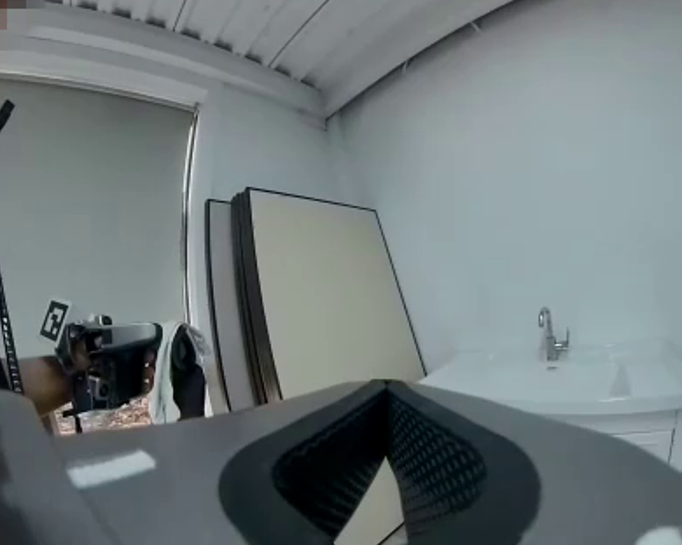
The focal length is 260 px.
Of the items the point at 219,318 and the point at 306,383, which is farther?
the point at 219,318

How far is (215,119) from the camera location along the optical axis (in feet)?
5.252

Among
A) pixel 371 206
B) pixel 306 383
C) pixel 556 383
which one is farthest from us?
pixel 371 206

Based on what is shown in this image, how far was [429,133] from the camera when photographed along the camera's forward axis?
58.77 inches

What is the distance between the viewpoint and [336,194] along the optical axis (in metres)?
2.105

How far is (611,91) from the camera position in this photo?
2.184 ft

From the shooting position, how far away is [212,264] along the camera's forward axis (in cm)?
138.7

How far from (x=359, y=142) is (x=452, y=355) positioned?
1.727 meters

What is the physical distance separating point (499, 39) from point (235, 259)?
2.048 metres

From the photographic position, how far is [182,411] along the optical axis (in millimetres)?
919

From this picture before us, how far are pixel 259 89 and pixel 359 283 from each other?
1.646 meters

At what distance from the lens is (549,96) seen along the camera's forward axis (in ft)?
2.986

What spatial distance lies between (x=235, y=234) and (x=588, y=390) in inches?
67.64

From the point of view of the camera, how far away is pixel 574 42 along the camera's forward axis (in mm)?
737

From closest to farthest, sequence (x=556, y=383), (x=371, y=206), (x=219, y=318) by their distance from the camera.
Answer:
1. (x=556, y=383)
2. (x=219, y=318)
3. (x=371, y=206)

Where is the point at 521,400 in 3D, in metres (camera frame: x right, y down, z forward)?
(0.577, 0.445, 0.702)

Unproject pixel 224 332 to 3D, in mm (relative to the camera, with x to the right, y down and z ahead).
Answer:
(-600, 310, 1338)

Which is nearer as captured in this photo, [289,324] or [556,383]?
[556,383]

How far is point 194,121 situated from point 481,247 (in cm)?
212.2

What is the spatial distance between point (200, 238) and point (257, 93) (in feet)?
4.038

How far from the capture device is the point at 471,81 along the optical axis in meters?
1.238

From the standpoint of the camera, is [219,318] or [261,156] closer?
[219,318]

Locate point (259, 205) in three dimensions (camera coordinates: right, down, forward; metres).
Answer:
(-0.412, -0.329, 1.297)
